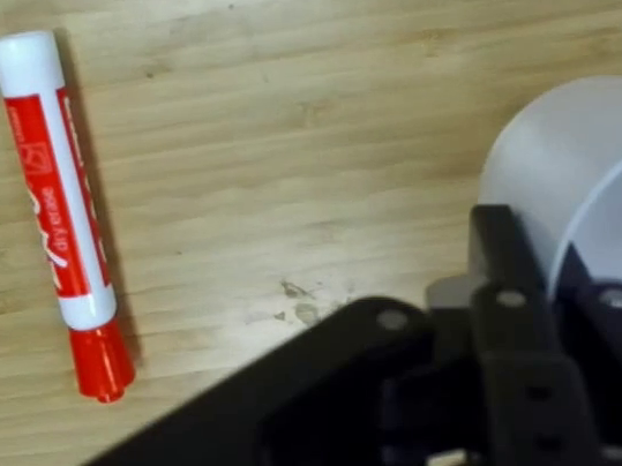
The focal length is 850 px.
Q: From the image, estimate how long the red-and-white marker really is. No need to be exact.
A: Around 12 centimeters.
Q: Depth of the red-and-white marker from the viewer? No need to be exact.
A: Around 25 centimeters.
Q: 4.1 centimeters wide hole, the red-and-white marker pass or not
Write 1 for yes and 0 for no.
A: 1
